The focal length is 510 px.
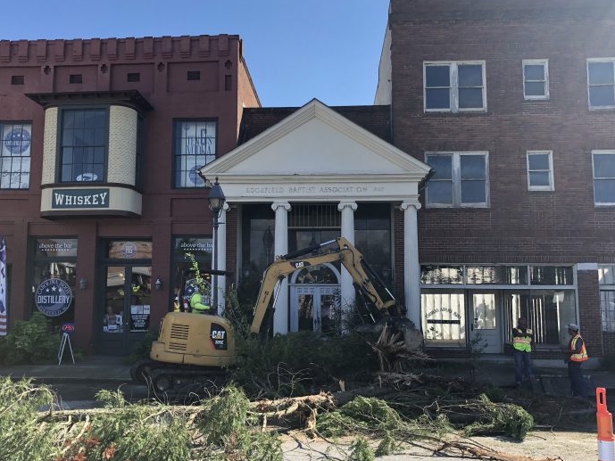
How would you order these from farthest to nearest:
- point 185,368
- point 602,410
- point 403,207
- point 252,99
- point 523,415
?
point 252,99 > point 403,207 > point 185,368 > point 523,415 > point 602,410

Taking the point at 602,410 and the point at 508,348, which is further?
the point at 508,348

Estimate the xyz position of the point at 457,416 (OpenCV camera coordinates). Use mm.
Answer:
(2381, 2962, 8106)

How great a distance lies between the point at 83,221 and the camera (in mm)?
16566

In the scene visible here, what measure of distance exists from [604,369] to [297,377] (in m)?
10.4

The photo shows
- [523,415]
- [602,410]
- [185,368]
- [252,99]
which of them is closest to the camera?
[602,410]

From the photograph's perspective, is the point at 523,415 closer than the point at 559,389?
Yes

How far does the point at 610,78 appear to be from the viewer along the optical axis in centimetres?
1667

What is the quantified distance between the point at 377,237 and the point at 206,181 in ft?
19.0

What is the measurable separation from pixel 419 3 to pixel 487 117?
454 cm

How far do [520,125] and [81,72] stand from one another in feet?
48.4

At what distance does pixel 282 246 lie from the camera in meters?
14.8

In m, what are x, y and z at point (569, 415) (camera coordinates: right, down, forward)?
(4.53, 3.20, 8.84)

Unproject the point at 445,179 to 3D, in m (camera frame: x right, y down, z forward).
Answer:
(4.49, -1.65, 16.61)

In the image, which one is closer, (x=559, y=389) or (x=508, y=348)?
(x=559, y=389)

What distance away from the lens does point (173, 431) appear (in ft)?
16.9

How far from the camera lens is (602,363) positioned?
15122mm

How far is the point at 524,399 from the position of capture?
933 cm

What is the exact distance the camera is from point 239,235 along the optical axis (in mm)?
16636

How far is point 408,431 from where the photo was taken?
7.41 m

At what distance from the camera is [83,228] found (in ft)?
54.6

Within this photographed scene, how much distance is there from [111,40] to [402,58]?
9.84 m

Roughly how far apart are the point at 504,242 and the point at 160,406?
13009 mm
